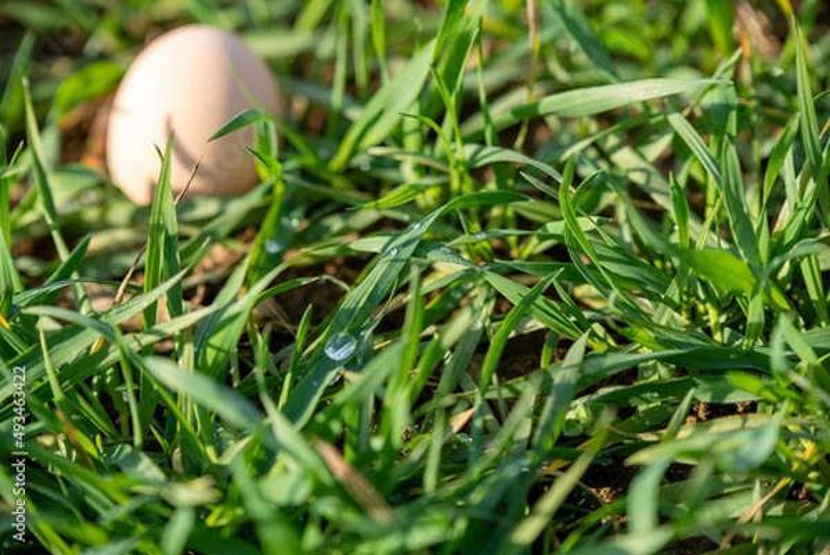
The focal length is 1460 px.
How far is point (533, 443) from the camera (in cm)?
31.2
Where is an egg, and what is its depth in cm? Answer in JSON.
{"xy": [188, 112], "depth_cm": 38.7}
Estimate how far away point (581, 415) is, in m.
0.328
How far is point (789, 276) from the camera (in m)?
0.340
